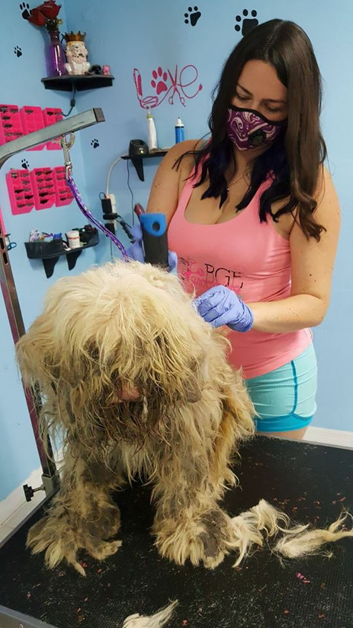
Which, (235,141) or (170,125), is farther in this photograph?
(170,125)

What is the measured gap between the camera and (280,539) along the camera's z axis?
88cm

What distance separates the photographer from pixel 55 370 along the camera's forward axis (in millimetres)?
774

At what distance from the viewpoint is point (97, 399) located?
74cm

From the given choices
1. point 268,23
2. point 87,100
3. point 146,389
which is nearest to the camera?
point 146,389

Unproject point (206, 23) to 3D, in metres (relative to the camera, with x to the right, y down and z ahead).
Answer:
(0.13, -1.27, 1.96)

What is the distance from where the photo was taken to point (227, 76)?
1.11m

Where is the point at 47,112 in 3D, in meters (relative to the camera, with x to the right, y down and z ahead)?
(-0.60, -0.93, 2.07)

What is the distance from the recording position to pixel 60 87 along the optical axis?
85.2 inches

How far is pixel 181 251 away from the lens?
1.23m

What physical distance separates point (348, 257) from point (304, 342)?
951 mm

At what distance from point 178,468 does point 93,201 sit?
1886 millimetres

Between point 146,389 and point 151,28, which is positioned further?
point 151,28

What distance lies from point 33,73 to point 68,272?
3.03 ft

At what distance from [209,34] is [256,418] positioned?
1680mm

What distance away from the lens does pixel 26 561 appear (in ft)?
2.91

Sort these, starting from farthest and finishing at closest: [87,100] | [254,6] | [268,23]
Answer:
[87,100] → [254,6] → [268,23]

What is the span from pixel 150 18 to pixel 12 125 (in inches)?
31.9

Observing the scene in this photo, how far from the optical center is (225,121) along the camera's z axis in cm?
117

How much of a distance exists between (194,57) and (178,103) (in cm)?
20

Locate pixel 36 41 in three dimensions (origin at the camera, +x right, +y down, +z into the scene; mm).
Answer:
(-623, -1210, 1987)

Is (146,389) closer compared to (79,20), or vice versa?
(146,389)

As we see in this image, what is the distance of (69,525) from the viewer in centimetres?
92
